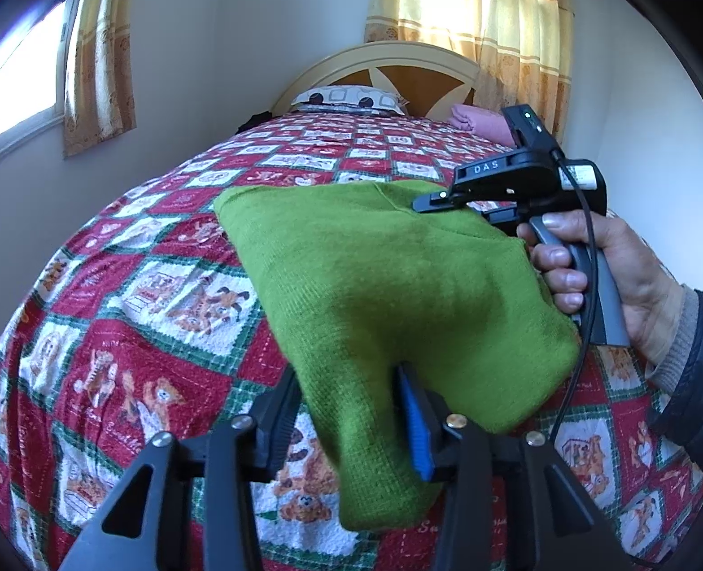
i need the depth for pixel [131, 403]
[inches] 4.3 inches from the camera.
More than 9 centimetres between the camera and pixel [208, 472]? Nope
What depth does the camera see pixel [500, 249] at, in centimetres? 17.5 centimetres.
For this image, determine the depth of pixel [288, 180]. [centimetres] The depth is 38.5 centimetres.
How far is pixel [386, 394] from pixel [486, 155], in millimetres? Somewhere around 929 millimetres.
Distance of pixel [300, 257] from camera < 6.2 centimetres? Nope
